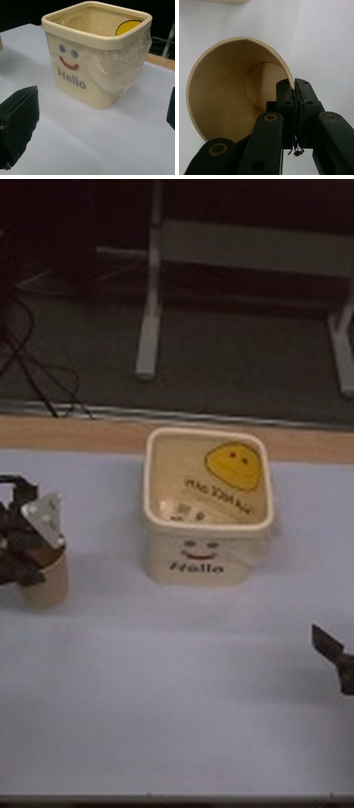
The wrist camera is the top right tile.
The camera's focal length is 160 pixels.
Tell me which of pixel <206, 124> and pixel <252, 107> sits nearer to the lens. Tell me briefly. Pixel <206, 124>.
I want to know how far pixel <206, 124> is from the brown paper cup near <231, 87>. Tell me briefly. About 5.7 centimetres apart.
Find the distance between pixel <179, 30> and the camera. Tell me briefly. Looks like 27.5 centimetres.
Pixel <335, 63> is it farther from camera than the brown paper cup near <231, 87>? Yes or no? yes
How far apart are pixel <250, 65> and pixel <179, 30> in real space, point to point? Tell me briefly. Roughly 18.5 centimetres.
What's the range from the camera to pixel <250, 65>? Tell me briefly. Close to 16.7 centimetres.
